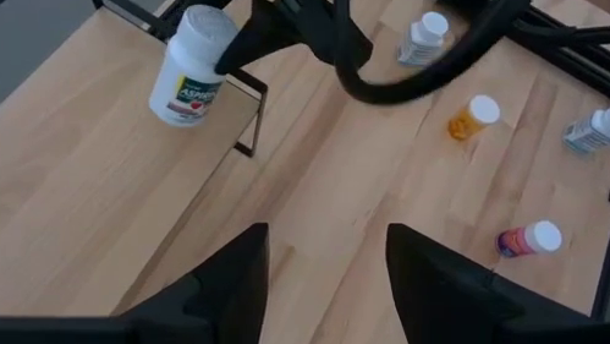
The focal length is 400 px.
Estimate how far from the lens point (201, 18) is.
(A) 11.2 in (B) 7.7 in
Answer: A
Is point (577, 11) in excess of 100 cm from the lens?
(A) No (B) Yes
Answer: A
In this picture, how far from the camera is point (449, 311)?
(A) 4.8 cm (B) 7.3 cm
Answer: B
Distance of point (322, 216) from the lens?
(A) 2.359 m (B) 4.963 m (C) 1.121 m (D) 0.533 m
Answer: D
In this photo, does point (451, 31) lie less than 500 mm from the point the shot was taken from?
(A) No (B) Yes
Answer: A
